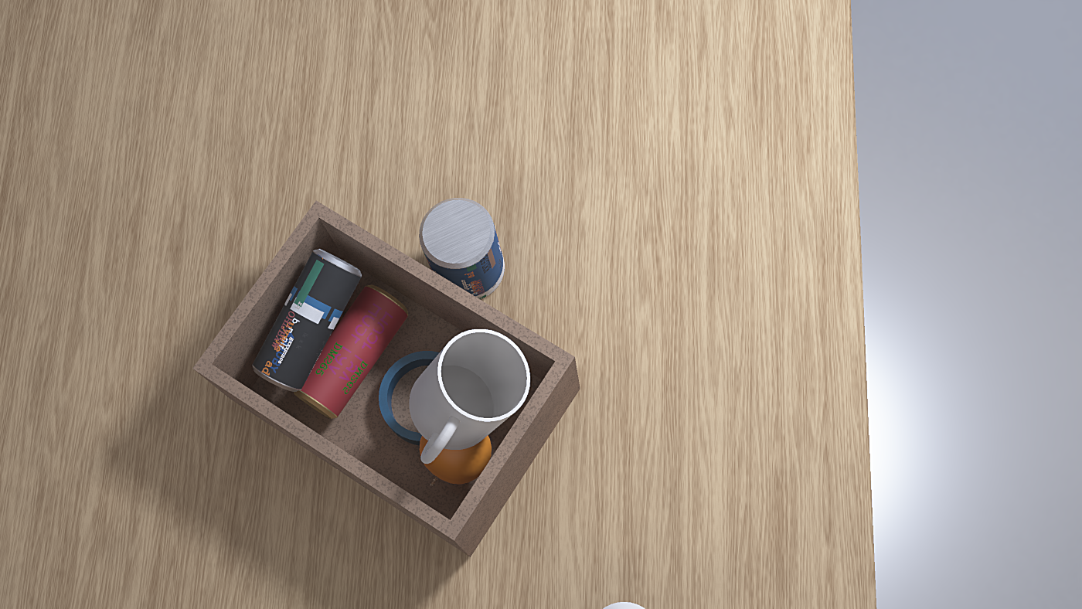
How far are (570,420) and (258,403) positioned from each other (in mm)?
309

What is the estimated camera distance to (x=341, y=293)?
125.2cm

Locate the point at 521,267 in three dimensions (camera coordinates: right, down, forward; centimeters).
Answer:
(-2.1, -3.8, 136.3)

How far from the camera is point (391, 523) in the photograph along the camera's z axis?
1.29 m

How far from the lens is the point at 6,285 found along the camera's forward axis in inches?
55.01

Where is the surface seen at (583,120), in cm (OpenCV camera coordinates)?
(4.6, -19.9, 141.0)

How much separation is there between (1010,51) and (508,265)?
1.12m

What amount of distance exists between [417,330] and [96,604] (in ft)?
1.37

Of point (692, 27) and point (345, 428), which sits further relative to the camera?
point (692, 27)

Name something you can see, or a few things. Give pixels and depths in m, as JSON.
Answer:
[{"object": "mug", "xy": [473, 386], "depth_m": 1.240}]

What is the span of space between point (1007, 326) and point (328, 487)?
1.12 m

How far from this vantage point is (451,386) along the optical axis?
1233 millimetres

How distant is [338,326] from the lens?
4.291 feet

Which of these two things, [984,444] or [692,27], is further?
[984,444]

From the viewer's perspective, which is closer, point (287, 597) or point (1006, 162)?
point (287, 597)

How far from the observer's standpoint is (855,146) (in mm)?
1379

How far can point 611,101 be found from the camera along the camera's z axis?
1.42 m

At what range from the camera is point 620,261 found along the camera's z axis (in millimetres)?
1357
